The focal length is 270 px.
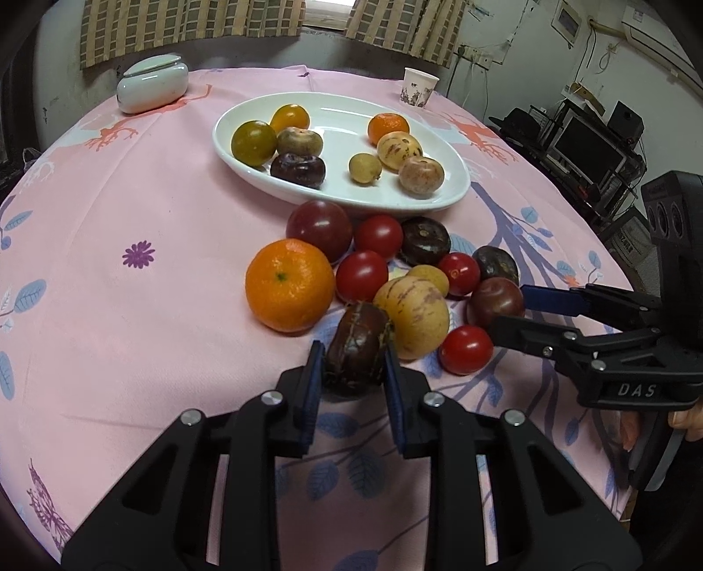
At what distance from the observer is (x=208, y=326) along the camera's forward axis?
12.5 cm

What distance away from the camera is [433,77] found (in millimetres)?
417

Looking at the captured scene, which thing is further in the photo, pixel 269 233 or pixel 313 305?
pixel 269 233

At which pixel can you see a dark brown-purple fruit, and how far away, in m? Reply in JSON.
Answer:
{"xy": [356, 347], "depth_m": 0.098}

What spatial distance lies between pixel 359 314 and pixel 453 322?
8.3 cm

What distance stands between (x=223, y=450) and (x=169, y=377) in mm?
62

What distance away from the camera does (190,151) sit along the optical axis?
21.6 centimetres

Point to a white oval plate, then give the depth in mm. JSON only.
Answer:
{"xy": [457, 193], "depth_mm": 207}

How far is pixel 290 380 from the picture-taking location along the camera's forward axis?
3.65 inches

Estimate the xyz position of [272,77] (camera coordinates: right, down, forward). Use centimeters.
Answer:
(-16.3, -41.4, 42.5)

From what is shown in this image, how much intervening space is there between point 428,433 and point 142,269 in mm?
175

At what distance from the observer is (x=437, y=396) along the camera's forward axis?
7.9 cm

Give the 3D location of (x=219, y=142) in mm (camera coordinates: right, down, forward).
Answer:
(-105, -109, 177)

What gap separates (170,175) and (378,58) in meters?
1.109

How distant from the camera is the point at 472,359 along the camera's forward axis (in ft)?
0.417

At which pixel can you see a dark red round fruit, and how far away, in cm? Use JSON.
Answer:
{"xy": [497, 303], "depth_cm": 14.1}

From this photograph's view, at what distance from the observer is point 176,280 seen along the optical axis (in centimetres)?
13.5

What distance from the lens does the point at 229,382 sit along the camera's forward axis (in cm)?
11.1

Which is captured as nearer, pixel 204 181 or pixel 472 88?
pixel 204 181

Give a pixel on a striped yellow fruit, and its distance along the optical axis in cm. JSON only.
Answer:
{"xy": [415, 312], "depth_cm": 11.6}

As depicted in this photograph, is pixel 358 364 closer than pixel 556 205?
Yes
